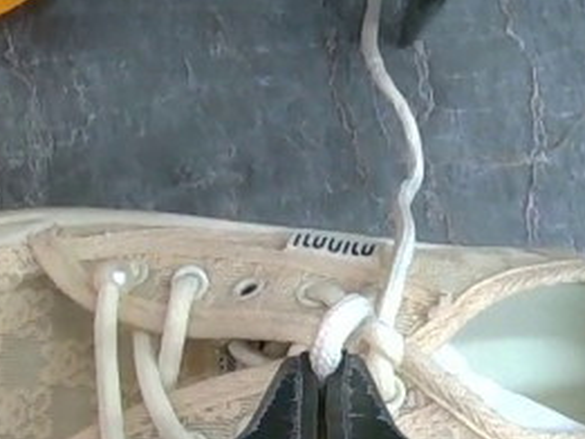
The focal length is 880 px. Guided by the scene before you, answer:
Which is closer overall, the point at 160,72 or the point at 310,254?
the point at 310,254

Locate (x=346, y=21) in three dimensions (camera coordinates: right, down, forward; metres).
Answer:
(0.019, -0.069, 0.312)

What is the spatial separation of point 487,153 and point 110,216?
13.4cm

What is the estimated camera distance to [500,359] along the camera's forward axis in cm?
21.3

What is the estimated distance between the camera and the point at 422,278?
20.8cm

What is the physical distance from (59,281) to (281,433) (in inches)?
4.86

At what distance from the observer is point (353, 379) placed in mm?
132

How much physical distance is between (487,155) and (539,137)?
2.1cm

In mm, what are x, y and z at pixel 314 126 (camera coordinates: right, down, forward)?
(8, -31, 297)

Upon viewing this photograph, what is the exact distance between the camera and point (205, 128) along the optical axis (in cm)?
29.2

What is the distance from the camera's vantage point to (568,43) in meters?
0.319

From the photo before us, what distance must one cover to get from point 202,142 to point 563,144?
0.124m

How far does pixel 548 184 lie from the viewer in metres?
0.298

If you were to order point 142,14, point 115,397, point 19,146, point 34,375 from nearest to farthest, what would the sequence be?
point 115,397
point 34,375
point 19,146
point 142,14

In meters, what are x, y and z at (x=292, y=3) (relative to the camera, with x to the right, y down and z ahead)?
(0.000, -0.075, 0.312)

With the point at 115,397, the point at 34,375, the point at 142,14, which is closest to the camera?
the point at 115,397

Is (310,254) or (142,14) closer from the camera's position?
(310,254)

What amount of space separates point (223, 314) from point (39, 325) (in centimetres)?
5.6

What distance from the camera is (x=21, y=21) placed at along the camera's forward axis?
0.979 ft

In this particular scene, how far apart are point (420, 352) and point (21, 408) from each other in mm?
102

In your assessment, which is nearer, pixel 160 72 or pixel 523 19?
pixel 160 72

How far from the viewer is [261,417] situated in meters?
0.113

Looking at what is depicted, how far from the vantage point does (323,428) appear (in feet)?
0.371
